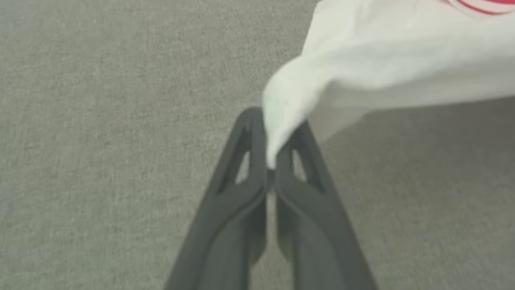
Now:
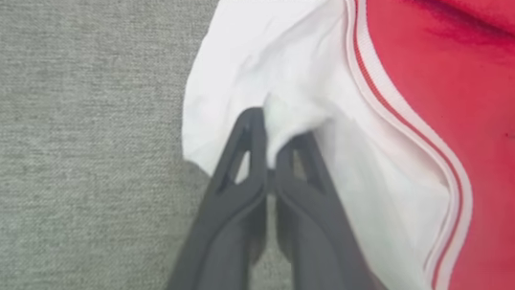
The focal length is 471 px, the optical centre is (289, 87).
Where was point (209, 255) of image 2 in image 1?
on the gripper
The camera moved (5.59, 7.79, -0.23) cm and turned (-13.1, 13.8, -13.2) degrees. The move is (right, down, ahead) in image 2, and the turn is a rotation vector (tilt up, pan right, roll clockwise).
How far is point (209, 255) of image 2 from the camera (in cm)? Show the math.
Match in image 1: it moves with the camera, so can't triangulate
Estimated depth ≈ 6.7 cm
